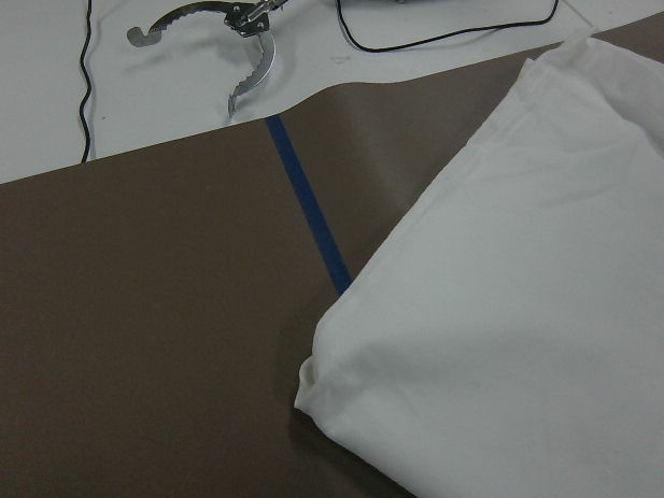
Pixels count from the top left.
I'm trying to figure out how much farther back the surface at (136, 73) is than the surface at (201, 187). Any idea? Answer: The front-to-back separation from the surface at (201, 187) back to the surface at (136, 73) is 0.221 m.
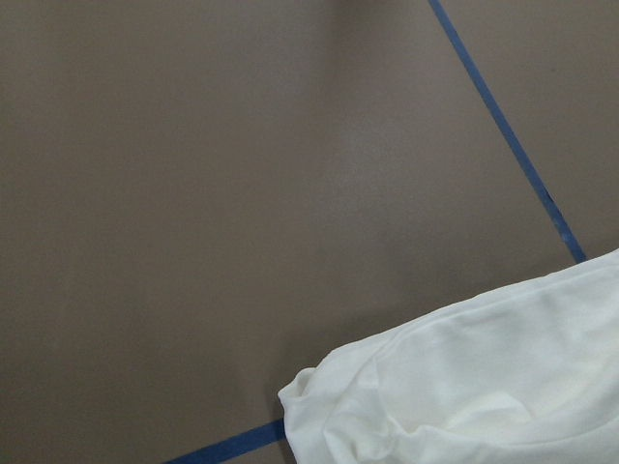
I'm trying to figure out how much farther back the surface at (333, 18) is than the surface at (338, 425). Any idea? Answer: The front-to-back separation from the surface at (338, 425) back to the surface at (333, 18) is 0.123 m.
